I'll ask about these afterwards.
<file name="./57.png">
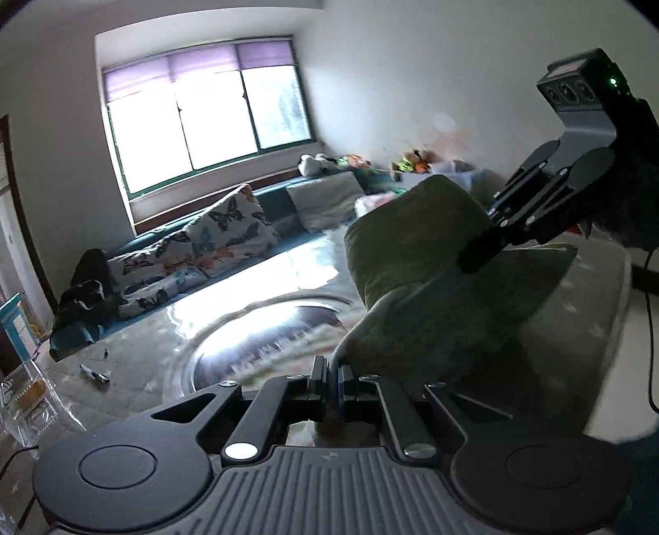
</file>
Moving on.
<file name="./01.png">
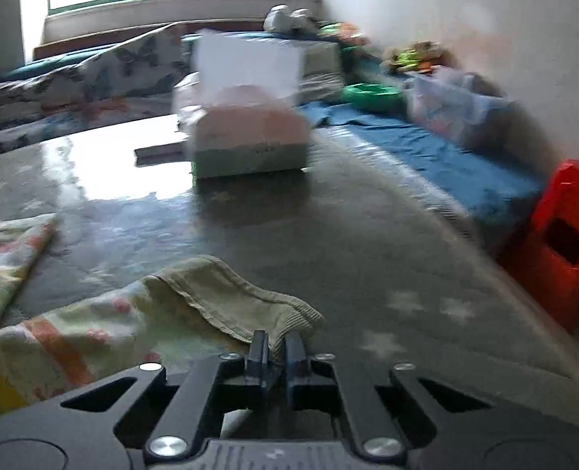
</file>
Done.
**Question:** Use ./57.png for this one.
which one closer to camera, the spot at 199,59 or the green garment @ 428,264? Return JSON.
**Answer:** {"value": "green garment @ 428,264"}

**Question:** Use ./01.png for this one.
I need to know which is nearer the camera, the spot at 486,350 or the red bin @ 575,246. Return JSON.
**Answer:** {"value": "spot at 486,350"}

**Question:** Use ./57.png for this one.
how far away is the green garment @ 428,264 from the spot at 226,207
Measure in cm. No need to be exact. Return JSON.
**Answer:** {"value_cm": 197}

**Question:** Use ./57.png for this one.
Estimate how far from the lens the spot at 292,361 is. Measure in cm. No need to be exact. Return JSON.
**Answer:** {"value_cm": 35}

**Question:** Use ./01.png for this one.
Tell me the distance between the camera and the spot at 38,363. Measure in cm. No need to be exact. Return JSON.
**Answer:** {"value_cm": 12}

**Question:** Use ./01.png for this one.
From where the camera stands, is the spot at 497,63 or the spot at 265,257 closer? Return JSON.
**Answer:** {"value": "spot at 265,257"}

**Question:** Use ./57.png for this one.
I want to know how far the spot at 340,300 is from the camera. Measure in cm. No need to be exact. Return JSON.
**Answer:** {"value_cm": 46}

